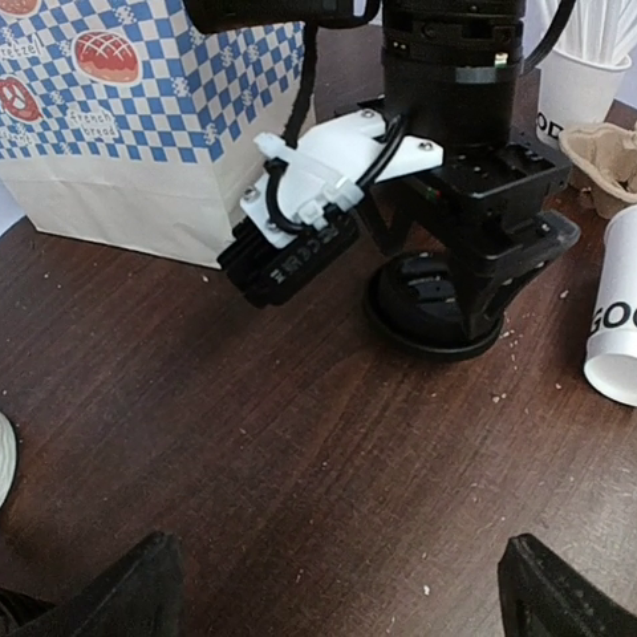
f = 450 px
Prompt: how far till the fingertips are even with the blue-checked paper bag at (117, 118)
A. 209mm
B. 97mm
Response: A. 209mm

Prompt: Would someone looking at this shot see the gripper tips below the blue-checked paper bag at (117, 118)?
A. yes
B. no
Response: A. yes

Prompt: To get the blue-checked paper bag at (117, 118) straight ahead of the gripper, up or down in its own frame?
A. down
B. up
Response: B. up

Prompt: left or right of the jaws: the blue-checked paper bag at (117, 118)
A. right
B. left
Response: B. left

